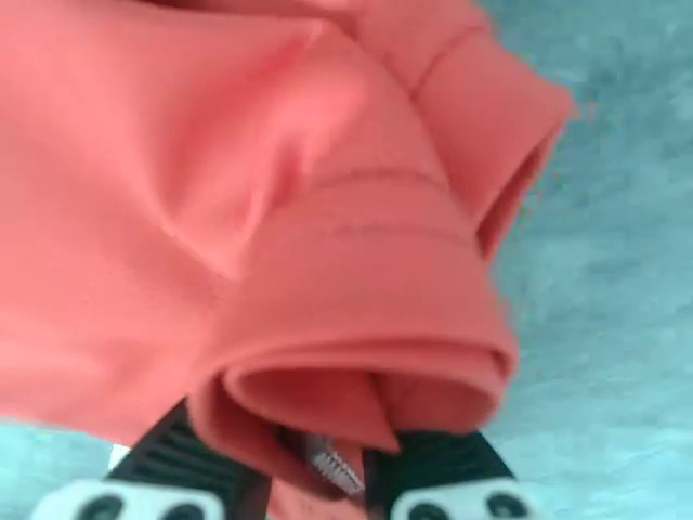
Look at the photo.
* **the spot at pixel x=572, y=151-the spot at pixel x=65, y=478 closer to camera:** the spot at pixel x=572, y=151
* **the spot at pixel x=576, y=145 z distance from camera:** 122 mm
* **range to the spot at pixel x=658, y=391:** 163 mm
